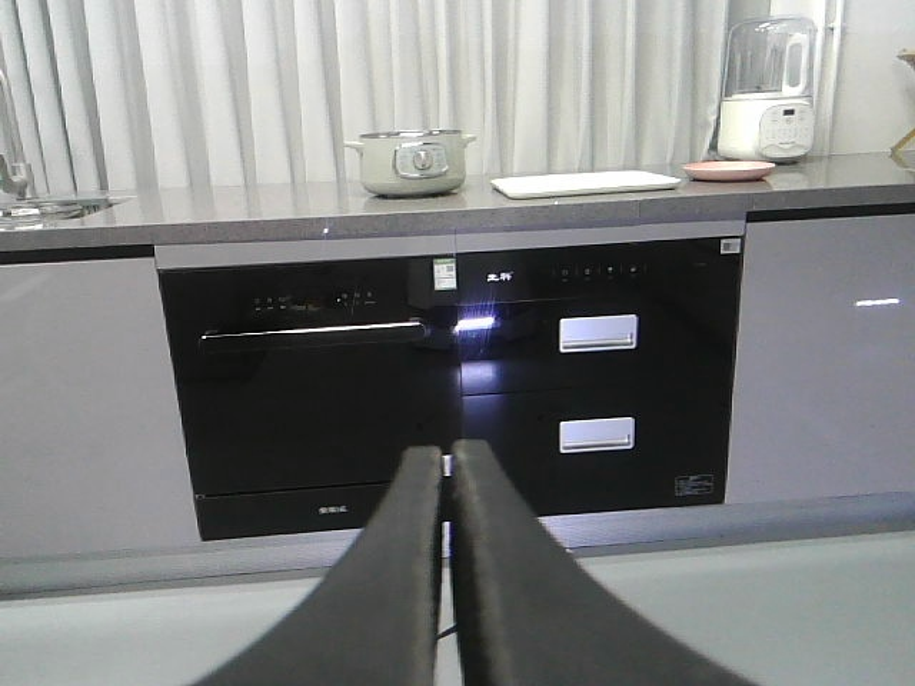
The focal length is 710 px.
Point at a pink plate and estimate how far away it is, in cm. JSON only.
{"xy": [728, 172], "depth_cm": 154.2}
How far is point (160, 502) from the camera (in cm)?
151.7
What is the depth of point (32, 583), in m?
1.562
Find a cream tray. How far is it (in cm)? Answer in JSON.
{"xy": [586, 183], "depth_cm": 157.6}
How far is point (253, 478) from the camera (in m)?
1.515
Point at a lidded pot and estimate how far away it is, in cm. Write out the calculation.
Position in the image: (411, 162)
Edge pixels: (359, 166), (464, 161)
Size in the image = sqrt((464 - 359)^2 + (166 - 161)^2) = 105 px
True size: about 23.4 cm
Depth = focal length * true size / size in the image = 710 * 23.4 / 105 = 158.2 cm
